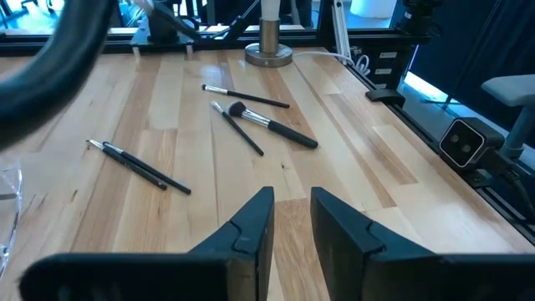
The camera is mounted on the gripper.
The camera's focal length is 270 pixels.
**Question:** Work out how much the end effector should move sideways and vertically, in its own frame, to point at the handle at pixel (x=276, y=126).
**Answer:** Left by 0.002 m; down by 0.033 m

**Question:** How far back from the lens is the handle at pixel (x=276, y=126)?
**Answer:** About 0.354 m

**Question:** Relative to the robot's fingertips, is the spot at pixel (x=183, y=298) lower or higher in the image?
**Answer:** Lower

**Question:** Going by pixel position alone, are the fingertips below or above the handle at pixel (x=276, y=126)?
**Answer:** Below

